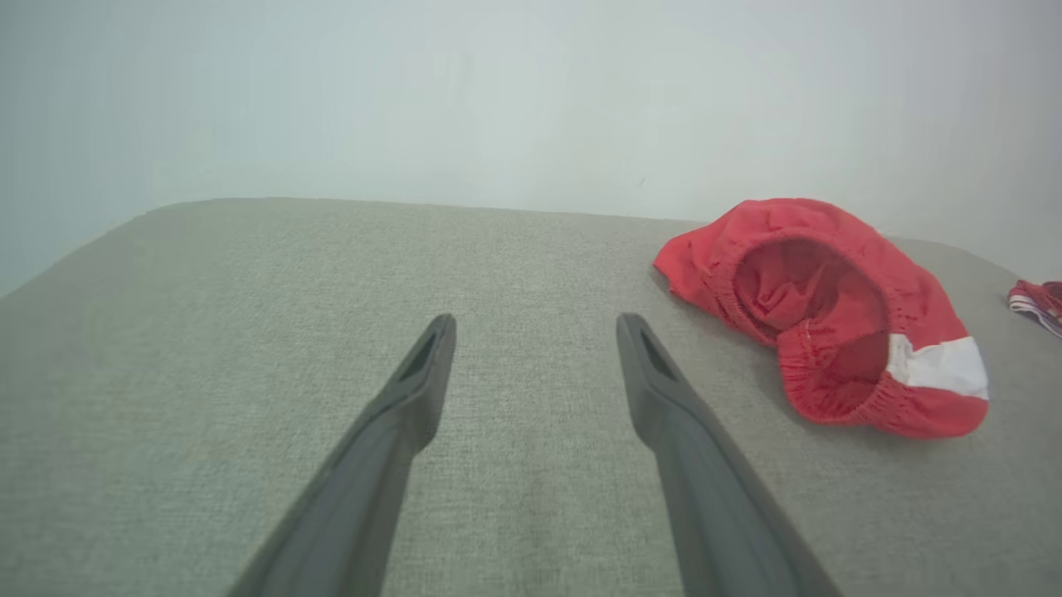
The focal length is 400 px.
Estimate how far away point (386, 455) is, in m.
0.070
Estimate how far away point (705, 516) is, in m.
0.064
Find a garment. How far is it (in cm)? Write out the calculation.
Pixel: (829, 315)
Opposite edges: (728, 212), (961, 436)
Size in pixels = sqrt((961 - 728)^2 + (436 - 212)^2) = 323 px
Real size: about 17.9 cm
Distance from the camera = focal length * real size / size in pixels = 400 * 17.9 / 323 = 22.2 cm
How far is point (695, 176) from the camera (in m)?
0.630
